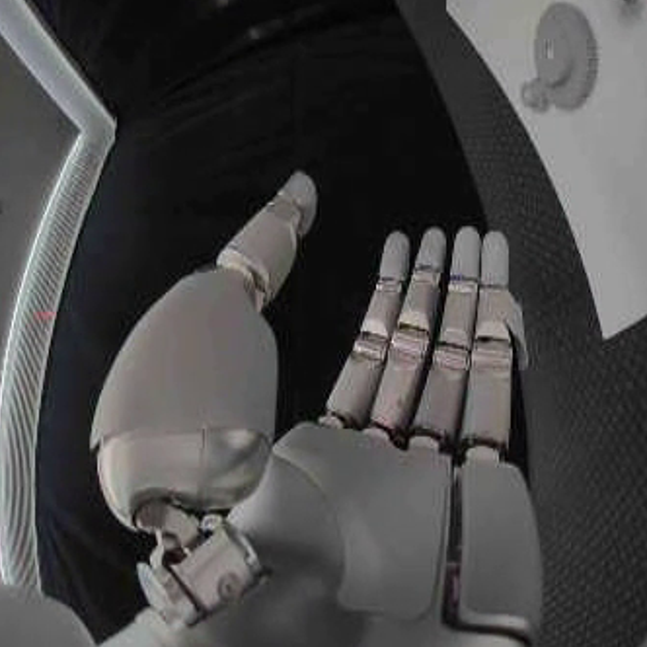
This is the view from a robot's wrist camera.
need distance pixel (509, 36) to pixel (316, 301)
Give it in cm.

59.9 centimetres

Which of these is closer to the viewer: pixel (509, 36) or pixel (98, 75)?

Pixel (509, 36)

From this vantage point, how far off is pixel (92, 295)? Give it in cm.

93.5 centimetres

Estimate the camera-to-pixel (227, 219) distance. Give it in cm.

81.4 centimetres

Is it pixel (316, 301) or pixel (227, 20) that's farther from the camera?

Pixel (227, 20)

